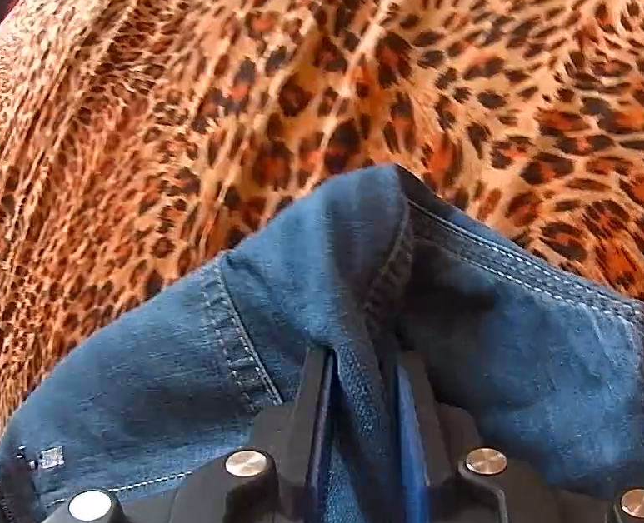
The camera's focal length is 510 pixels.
How far does pixel <401, 153> lie from the point of view of this shot in centimetres? Number only.
18.2

how far away is pixel <454, 49> from the camera in this shot
[centimetres] Number only.
18.3

Out of pixel <633, 450> and pixel <125, 232>, which one is the farther away?
pixel <125, 232>

Can you tell how far pixel <306, 118> is from the camera in centimetres? Number only.
20.7

depth of pixel <143, 461>
[centimetres] Number only.
13.6

Are the camera and pixel <443, 357> separated by more than 30 cm? Write 1 for yes and 0 for no.
0

Quick check: how far is pixel <443, 357> from pixel <633, 450> in centimetres? Number only.
5.2

